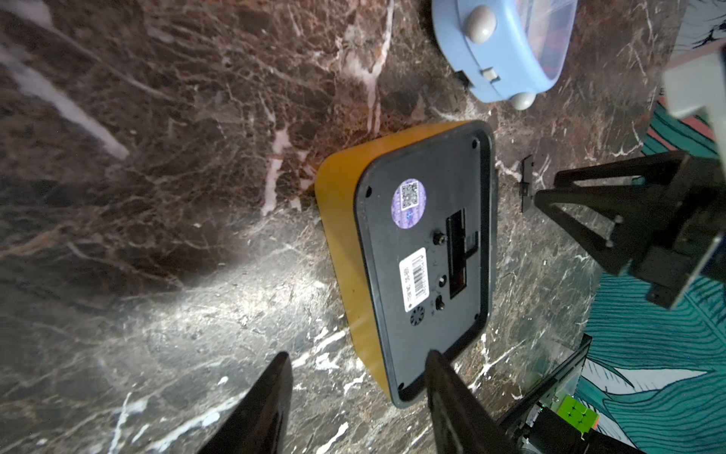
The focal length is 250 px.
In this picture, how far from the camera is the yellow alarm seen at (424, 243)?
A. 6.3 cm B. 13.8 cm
B.

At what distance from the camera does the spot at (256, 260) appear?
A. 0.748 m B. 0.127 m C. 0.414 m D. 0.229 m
B.

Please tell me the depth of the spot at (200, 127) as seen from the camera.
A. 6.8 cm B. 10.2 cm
B.

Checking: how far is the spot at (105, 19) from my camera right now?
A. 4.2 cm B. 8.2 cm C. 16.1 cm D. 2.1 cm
B.

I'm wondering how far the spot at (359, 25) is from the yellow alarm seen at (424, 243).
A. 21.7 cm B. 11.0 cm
B.

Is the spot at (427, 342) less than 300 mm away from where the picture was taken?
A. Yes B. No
A.

